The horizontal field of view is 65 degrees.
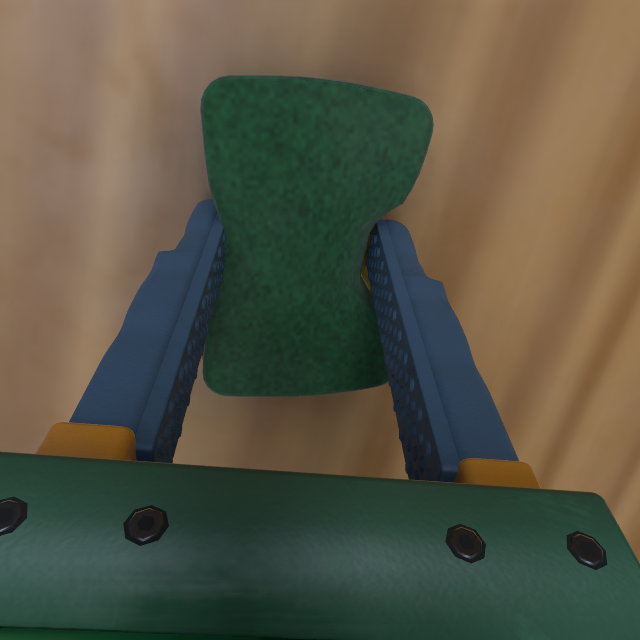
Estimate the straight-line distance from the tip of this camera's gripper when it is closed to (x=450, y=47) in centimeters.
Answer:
8.0

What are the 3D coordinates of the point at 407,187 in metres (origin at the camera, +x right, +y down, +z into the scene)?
(0.026, -0.040, 0.149)

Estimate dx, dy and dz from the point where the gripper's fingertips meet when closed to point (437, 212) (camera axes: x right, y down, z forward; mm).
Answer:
(50, -12, 22)

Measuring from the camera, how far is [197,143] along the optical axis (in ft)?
0.527

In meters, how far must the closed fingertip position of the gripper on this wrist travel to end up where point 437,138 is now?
0.061

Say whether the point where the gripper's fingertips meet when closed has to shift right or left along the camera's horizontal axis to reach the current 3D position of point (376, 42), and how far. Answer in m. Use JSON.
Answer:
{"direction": "right", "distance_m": 0.024}

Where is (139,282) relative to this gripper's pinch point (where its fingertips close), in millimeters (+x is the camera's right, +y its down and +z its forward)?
(-56, 16, 6)

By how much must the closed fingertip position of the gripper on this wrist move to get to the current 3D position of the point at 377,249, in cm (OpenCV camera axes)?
(2.3, 0.8, -1.6)

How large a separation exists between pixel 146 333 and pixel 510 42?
15.8 centimetres

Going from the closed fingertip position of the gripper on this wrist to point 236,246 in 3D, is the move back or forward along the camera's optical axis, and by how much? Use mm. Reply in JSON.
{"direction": "back", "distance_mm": 21}

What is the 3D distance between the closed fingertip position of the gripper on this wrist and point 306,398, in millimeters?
72

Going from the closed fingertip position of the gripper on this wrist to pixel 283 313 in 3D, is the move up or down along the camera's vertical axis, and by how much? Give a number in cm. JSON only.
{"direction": "down", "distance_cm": 2.7}

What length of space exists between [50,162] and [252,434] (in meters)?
0.121

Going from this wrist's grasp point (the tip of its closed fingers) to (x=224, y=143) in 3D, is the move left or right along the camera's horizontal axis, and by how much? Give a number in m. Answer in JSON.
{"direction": "left", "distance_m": 0.020}

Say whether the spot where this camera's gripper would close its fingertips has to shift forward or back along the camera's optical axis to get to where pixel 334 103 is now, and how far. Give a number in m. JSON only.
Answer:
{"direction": "back", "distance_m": 0.031}

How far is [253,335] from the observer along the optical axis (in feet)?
0.507

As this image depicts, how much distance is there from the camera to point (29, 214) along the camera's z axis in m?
0.157

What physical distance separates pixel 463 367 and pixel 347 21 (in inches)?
4.72

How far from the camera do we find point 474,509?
6.3 cm

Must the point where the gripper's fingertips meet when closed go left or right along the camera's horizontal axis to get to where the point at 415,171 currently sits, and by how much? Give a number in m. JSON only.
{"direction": "right", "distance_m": 0.034}
